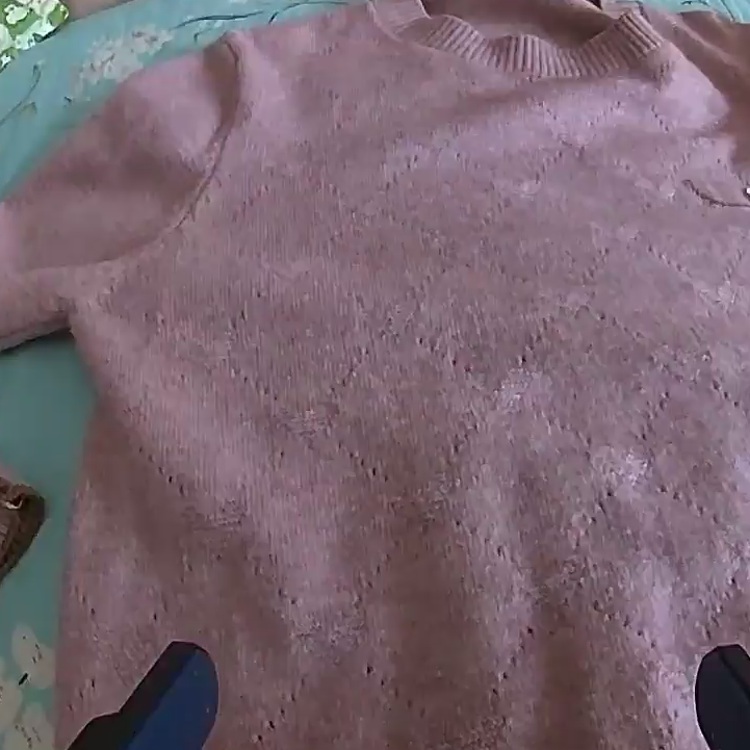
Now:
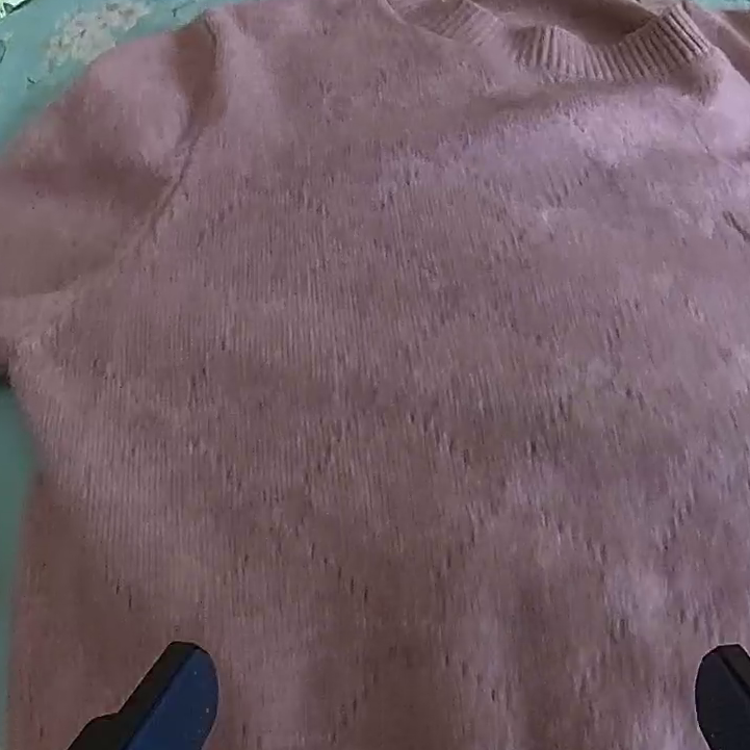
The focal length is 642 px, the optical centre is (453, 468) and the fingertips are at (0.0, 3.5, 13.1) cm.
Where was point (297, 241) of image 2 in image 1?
[317, 216]
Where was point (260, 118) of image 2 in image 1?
[279, 121]
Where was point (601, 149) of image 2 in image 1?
[572, 133]
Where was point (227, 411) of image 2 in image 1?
[263, 344]
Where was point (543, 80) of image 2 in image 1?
[519, 80]
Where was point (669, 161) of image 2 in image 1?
[632, 141]
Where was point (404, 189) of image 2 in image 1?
[405, 173]
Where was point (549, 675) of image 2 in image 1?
[547, 535]
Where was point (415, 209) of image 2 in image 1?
[416, 188]
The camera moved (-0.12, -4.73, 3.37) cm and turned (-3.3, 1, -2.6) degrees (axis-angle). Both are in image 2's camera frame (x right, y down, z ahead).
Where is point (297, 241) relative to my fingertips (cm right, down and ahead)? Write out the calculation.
Same point in image 1: (317, 216)
Lens distortion: too large to triangulate
Depth by eye ≈ 23.7 cm
Right of the camera ≈ -6.2 cm
Down from the camera ≈ -9.0 cm
Offset = (right, down, depth) - fingertips = (-6.2, -9.0, 23.7) - (0.0, 3.5, 13.1) = (-6.2, -12.5, 10.6) cm
Would the fingertips close on that exact spot? no
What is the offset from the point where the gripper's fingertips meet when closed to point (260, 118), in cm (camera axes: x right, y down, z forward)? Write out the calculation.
Same point in image 1: (279, 121)
Lens distortion: too large to triangulate
Depth by eye ≈ 25.5 cm
Right of the camera ≈ -8.9 cm
Down from the camera ≈ -16.2 cm
Offset = (right, down, depth) - fingertips = (-8.9, -16.2, 25.5) - (0.0, 3.5, 13.1) = (-8.9, -19.7, 12.4) cm
Would the fingertips close on that exact spot? no
